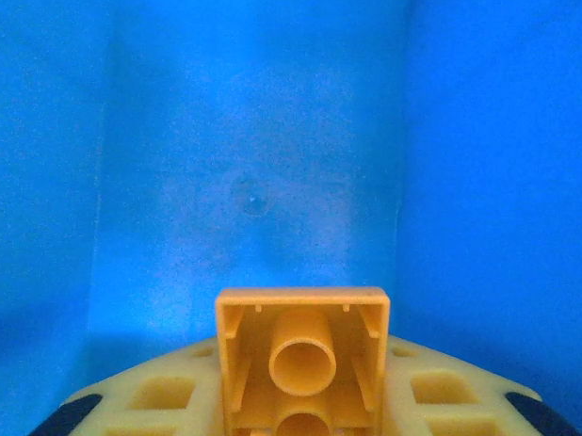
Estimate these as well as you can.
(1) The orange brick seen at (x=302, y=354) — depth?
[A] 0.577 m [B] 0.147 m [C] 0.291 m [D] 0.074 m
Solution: D
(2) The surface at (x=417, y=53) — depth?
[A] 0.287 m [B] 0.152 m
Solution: B
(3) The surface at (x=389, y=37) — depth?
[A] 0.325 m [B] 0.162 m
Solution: B
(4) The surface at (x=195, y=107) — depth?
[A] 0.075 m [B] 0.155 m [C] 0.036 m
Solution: B
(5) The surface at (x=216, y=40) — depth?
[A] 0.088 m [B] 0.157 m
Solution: B
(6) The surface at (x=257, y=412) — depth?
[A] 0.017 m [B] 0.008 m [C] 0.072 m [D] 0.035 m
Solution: C
